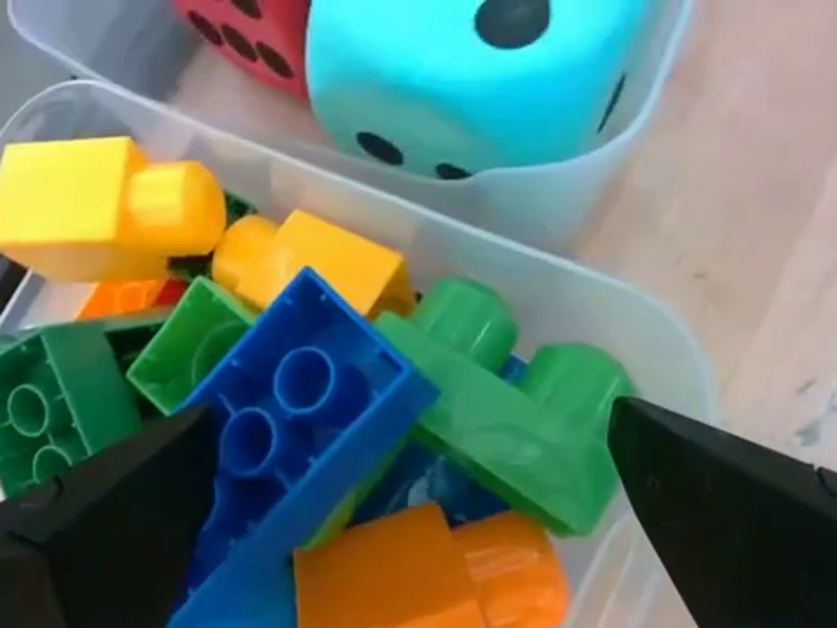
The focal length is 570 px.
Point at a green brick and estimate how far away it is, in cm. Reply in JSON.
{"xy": [208, 321], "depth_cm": 13.3}
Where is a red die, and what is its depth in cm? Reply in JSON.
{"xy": [255, 28], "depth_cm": 19.3}
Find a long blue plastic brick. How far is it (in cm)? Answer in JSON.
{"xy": [316, 395], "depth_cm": 10.6}
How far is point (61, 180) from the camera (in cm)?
13.9
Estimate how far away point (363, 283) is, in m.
0.13
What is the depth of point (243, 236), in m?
0.14
